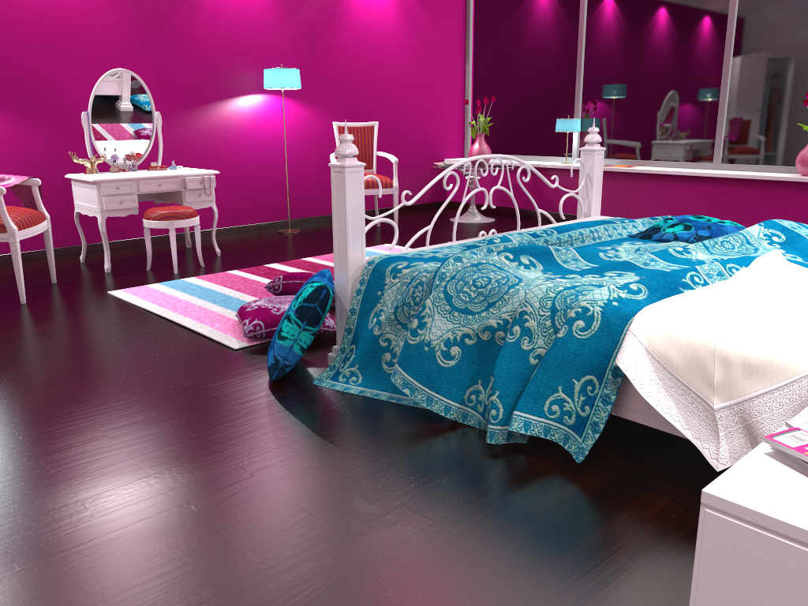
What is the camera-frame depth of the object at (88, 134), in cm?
465.8
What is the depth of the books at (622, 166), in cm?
613.9
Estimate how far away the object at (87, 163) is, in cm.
458.8
